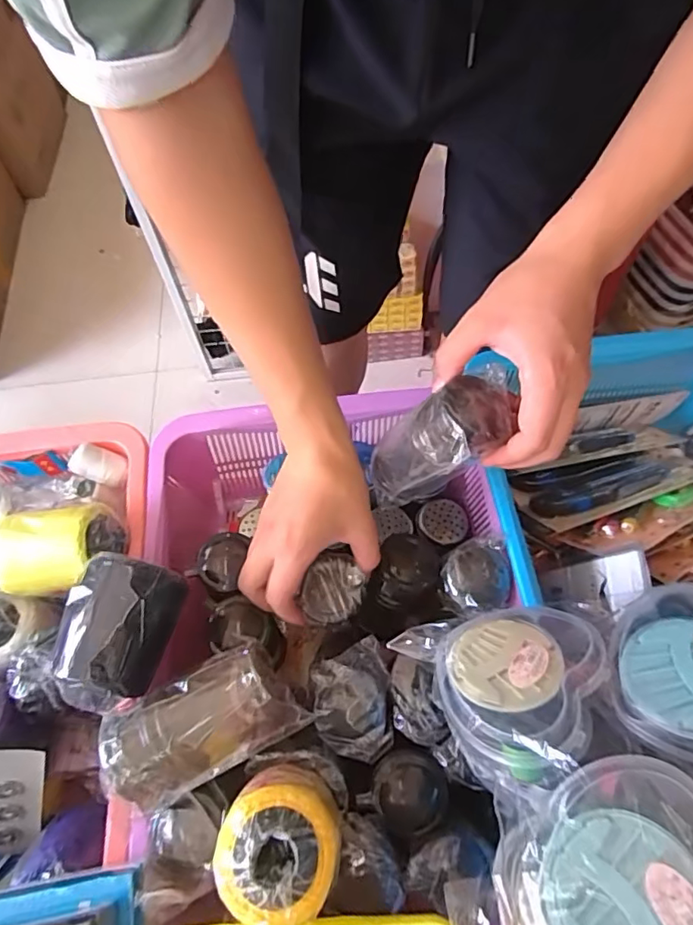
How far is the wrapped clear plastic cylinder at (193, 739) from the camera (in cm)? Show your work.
Opposite edges: (102, 786), (282, 681)
True span ≈ 14.7 cm
Span in pixels = √((282 - 102)² + (786 - 681)²) = 208 px
Focal length ≈ 540 px
Distance from the camera = focal length · true span / span in pixels = 540 · 14.7 / 208 = 38.2 cm
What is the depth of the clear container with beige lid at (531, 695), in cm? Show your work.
Opposite edges: (523, 608), (523, 782)
True span ≈ 10.7 cm
Span in pixels = 782 - 608 = 174 px
Distance from the camera = focal length · true span / span in pixels = 540 · 10.7 / 174 = 33.2 cm
